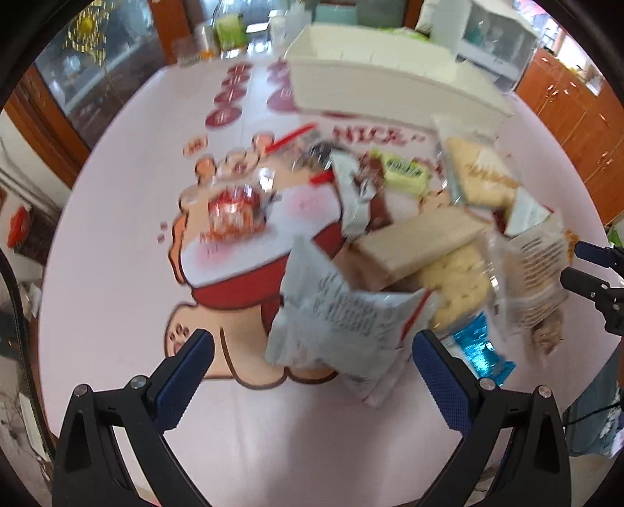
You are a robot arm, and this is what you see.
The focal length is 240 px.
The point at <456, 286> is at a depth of 6 inches.
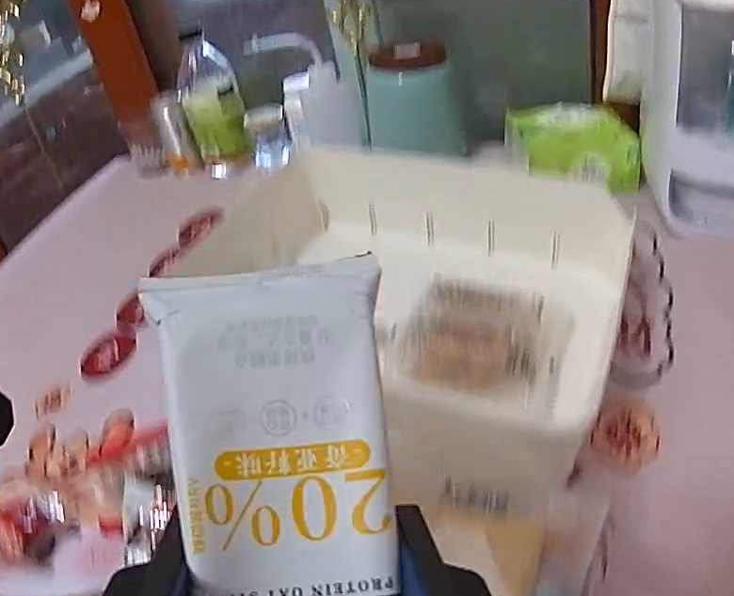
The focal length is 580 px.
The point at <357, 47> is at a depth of 27 inches.
